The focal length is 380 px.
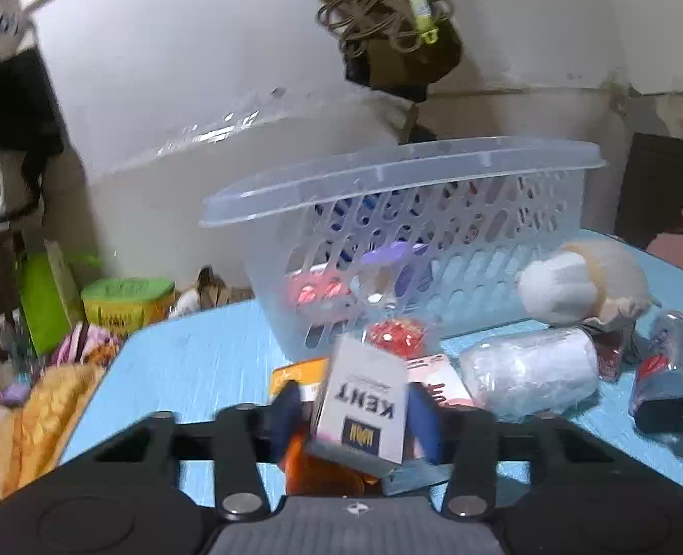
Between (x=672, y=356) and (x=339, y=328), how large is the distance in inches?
8.07

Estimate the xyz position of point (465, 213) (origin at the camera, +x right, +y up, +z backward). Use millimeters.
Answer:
(74, 39, -218)

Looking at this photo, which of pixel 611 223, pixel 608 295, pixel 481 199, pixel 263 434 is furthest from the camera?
pixel 611 223

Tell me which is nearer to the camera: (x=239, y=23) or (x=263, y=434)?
(x=263, y=434)

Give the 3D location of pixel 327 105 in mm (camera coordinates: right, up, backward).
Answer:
(-39, 451, -925)

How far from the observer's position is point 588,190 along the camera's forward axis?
1054 mm

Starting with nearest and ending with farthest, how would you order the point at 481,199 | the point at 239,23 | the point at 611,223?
the point at 481,199 → the point at 239,23 → the point at 611,223

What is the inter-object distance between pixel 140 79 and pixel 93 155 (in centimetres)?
25.4

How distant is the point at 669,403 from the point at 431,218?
0.554ft

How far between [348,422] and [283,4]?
1.052m

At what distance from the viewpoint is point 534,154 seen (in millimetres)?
199

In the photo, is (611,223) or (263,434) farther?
(611,223)

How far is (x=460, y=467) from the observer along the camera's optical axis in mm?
69

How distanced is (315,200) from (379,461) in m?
0.132

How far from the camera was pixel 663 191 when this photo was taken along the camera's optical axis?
0.826 meters

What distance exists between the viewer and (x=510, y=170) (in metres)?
0.199

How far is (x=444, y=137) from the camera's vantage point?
38.30 inches

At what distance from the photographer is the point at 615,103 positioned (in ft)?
3.106

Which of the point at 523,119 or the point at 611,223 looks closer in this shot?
the point at 523,119

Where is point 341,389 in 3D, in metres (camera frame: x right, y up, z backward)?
(0.000, -0.042, -0.139)

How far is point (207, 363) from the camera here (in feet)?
0.954

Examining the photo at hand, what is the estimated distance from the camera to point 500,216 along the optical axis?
222mm

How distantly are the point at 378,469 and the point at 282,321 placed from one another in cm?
14.1
